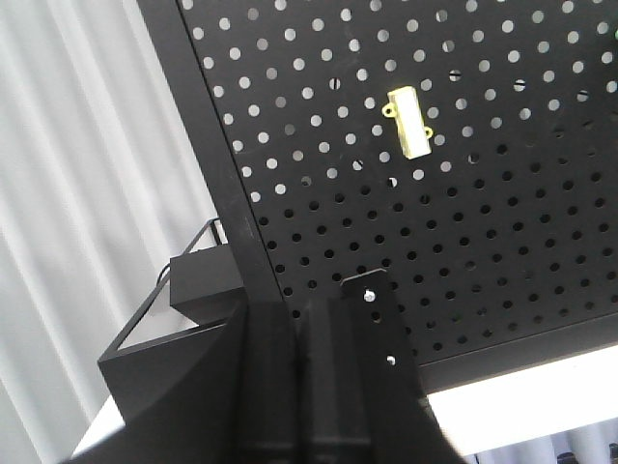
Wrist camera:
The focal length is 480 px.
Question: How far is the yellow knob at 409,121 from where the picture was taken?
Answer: The depth at the yellow knob at 409,121 is 252 millimeters.

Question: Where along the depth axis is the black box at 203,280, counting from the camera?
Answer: Looking through the camera, the black box at 203,280 is about 350 millimeters away.

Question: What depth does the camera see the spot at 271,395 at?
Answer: The range from the camera to the spot at 271,395 is 77 millimeters.

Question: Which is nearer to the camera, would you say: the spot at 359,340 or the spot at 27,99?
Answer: In the depth comparison of the spot at 359,340 and the spot at 27,99, the closer one is the spot at 359,340.

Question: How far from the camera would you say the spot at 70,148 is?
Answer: Seen from the camera, the spot at 70,148 lies at a depth of 996 millimeters.

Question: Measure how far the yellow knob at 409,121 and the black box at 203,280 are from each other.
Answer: The distance from the yellow knob at 409,121 to the black box at 203,280 is 189 millimeters.

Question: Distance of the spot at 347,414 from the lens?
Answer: The depth at the spot at 347,414 is 72 millimeters.

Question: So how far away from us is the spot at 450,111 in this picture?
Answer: The spot at 450,111 sits 266 millimeters from the camera.

